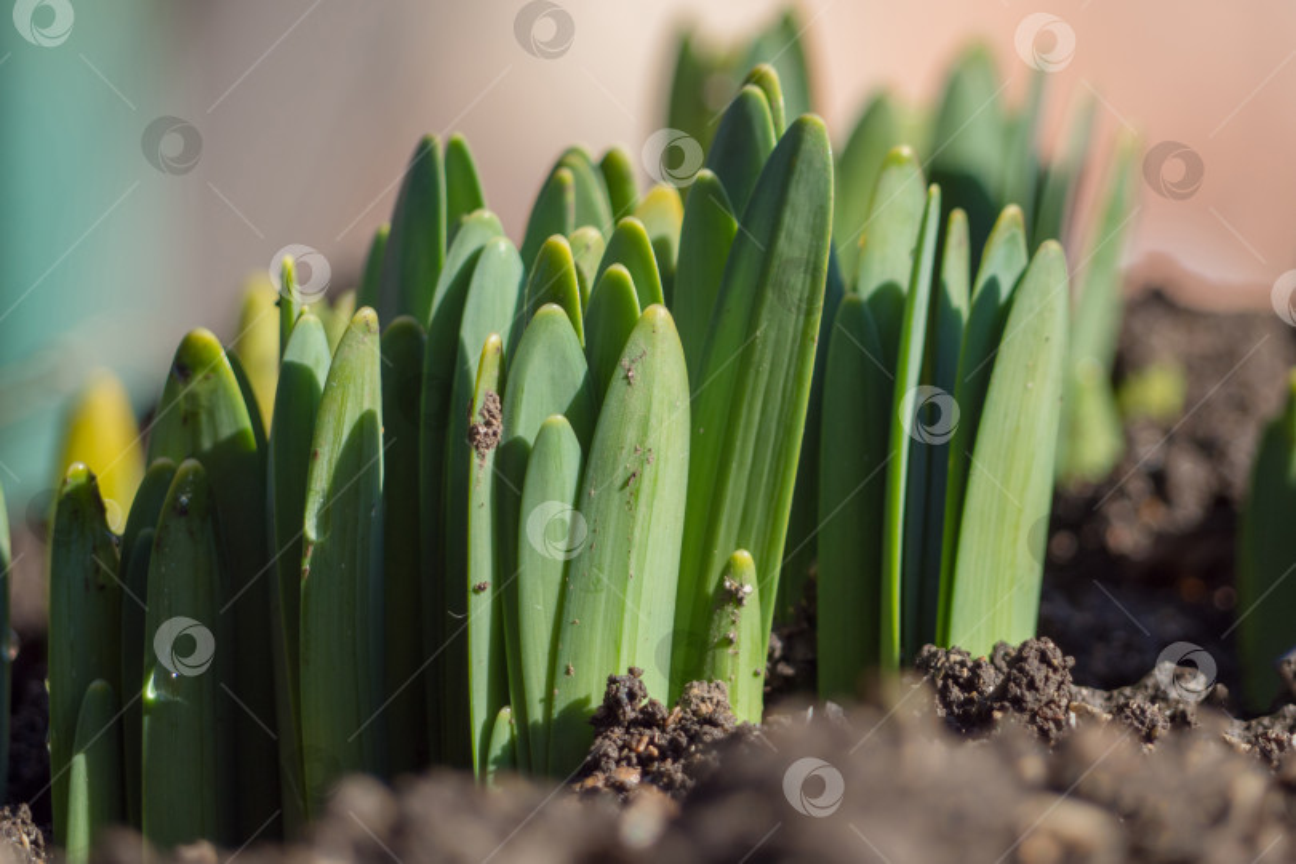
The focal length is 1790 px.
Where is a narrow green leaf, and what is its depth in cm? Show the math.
Position in the image: (759, 376)
Endpoints: (677, 688), (812, 117)
Span in pixels = sqrt((812 - 677)^2 + (688 - 117)^2) = 587 px
Real span ≈ 8.0 cm
Distance = focal length * real span / span in pixels = 1790 * 8.0 / 587 = 24.4 cm
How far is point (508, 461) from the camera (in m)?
0.235
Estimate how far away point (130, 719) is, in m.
0.248
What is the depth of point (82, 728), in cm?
24.2
